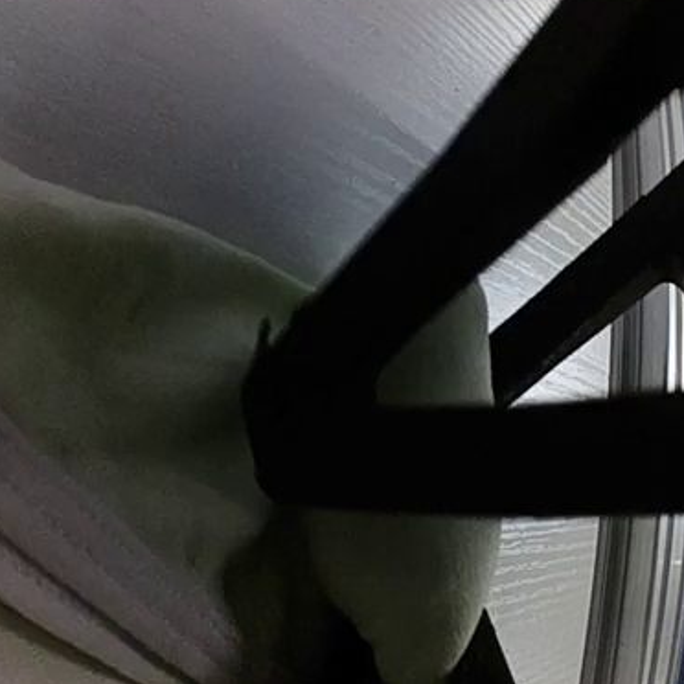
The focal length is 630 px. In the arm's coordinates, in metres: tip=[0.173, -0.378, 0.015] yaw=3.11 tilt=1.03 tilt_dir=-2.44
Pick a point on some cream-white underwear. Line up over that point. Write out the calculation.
Cream-white underwear: at (65, 436)
Where the gripper would land: (352, 620)
Offset right in the picture: about -0.052 m
Offset up in the picture: about 0.033 m
Picture right, in the arm's axes = (cos(yaw), sin(yaw)) = (cos(3.11), sin(3.11)) = (-1.000, 0.032)
Picture up, in the arm's axes = (-sin(yaw), cos(yaw)) = (-0.032, -1.000)
Move = offset right * picture right + offset up * picture up = -0.052 * (-1.000, 0.032) + 0.033 * (-0.032, -1.000) = (0.051, -0.035) m
New position = tip + move = (0.173, -0.378) + (0.051, -0.035) = (0.224, -0.413) m
Distance to move = sqrt(0.051^2 + (-0.035)^2) = 0.062 m
Lined up already (within 0.02 m)? 0.062 >= 0.02, so no
